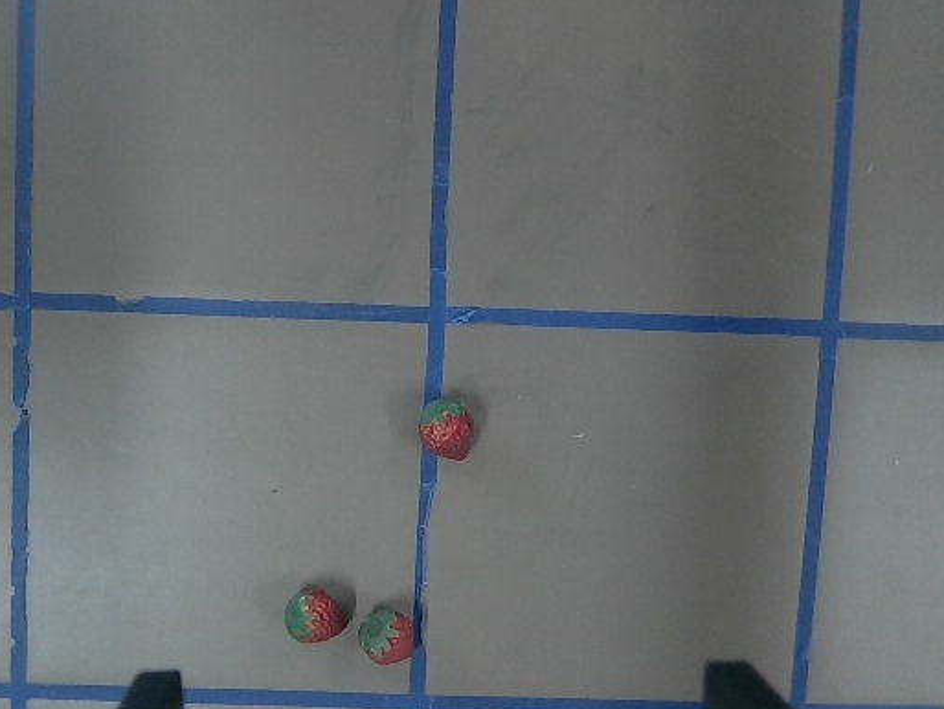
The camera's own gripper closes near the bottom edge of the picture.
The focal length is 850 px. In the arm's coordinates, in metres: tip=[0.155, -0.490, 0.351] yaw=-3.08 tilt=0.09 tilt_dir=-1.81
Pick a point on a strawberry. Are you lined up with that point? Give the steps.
Strawberry: at (447, 423)
Where the gripper would land: (385, 467)
Gap right in the picture ≈ 0.035 m
Gap up in the picture ≈ 0.028 m
Picture right, in the arm's axes = (cos(yaw), sin(yaw)) = (cos(-3.08), sin(-3.08)) = (-0.998, -0.062)
Picture up, in the arm's axes = (-sin(yaw), cos(yaw)) = (0.062, -0.998)
Move = gap right × picture right + gap up × picture up = 0.035 × (-0.998, -0.062) + 0.028 × (0.062, -0.998) = (-0.033, -0.030) m
Goal = tip + move = (0.155, -0.490) + (-0.033, -0.030) = (0.122, -0.520) m
Distance to move = √((-0.033)² + (-0.030)²) = 0.045 m
Lined up (within 0.02 m)? 0.045 ≥ 0.02, so no
